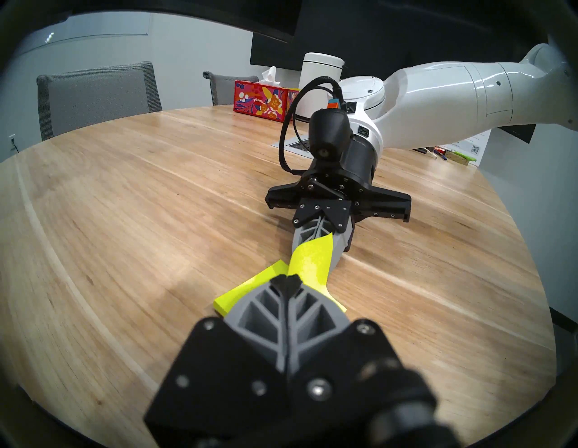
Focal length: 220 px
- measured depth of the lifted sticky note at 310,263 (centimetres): 18
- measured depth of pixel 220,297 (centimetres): 17
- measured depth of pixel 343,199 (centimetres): 20
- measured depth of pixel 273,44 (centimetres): 122
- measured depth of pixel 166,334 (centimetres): 14
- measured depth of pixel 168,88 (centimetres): 184
